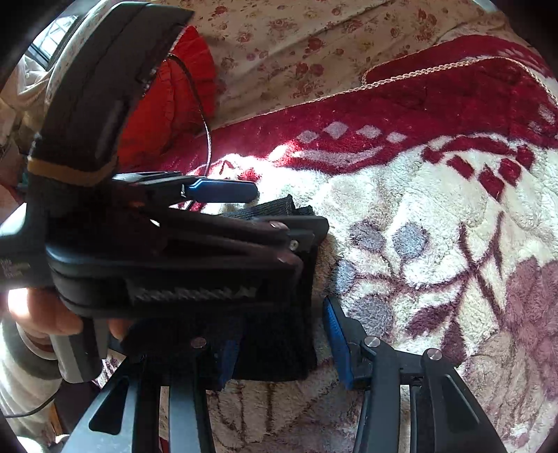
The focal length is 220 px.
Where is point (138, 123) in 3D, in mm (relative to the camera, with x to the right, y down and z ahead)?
(-248, -213, 270)

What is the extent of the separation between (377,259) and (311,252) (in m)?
0.042

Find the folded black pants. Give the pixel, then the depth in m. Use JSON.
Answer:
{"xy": [279, 331], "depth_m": 0.120}

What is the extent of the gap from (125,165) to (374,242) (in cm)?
46.9

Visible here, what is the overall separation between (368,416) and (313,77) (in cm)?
40.2

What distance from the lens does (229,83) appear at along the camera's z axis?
28.9 cm

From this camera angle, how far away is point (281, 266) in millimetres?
72

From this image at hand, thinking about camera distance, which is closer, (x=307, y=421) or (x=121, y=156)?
(x=307, y=421)

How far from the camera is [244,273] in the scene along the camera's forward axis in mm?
68

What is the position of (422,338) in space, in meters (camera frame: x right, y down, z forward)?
(0.080, 0.053, 0.094)

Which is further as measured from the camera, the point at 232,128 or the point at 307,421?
the point at 232,128

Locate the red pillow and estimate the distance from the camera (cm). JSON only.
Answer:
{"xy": [167, 101], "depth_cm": 25.8}

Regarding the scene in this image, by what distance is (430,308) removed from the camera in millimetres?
98

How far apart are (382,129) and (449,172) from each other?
7.4 cm

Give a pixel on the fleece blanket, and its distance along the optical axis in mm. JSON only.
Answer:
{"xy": [436, 209], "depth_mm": 117}

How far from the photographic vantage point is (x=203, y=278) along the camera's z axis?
0.062m

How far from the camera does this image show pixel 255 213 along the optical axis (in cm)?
15.6

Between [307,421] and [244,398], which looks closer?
[307,421]

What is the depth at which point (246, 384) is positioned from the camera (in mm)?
127

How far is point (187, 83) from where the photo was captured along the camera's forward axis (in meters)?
0.248
